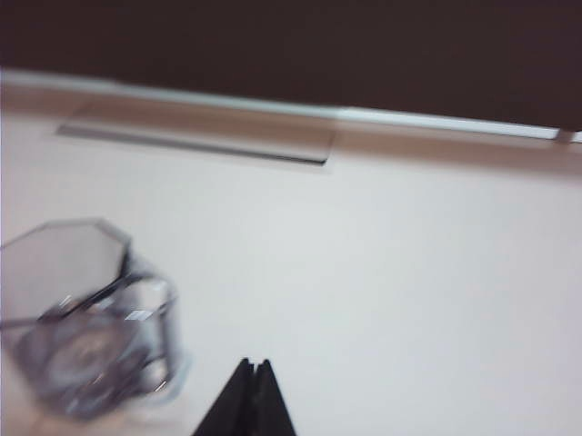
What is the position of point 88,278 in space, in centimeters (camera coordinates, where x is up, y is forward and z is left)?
(-4.1, 27.4, 13.7)

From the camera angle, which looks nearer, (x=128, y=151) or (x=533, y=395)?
(x=533, y=395)

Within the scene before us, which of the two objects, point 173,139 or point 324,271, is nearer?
point 324,271

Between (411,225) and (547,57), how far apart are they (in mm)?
280

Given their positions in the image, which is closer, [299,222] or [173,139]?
[299,222]

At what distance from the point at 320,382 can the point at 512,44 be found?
0.451m

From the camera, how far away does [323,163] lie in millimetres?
511

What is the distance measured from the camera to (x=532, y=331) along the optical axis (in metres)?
0.322

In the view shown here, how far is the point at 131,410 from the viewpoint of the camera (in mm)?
265

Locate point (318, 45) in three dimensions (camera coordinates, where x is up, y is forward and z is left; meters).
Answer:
(0.225, 0.545, -0.030)

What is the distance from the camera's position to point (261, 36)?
0.552 meters

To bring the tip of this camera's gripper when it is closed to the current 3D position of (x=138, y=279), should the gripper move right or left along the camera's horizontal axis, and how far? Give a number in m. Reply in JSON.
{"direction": "left", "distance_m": 0.079}

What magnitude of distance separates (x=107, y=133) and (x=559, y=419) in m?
0.559

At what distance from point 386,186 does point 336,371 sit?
247 mm

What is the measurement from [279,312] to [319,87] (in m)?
0.367

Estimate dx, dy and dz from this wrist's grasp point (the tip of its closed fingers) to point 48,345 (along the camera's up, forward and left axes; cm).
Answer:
(-3.0, 12.1, 12.1)

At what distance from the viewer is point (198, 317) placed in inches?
12.76

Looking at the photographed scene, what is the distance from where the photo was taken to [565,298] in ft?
1.150

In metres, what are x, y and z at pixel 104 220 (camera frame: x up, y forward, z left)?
(-0.004, 0.412, 0.191)

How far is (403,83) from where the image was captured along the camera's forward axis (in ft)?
1.818

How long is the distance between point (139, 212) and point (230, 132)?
0.193 metres

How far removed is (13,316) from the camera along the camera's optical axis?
9.74 inches

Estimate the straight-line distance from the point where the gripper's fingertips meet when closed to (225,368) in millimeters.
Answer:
210

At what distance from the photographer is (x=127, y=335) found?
24.7 cm

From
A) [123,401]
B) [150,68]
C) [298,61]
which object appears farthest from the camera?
[150,68]

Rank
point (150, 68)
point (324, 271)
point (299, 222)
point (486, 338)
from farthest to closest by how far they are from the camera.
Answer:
point (150, 68)
point (299, 222)
point (324, 271)
point (486, 338)

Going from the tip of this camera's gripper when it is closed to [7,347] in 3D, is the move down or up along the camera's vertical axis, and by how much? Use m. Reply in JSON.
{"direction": "down", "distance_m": 0.032}
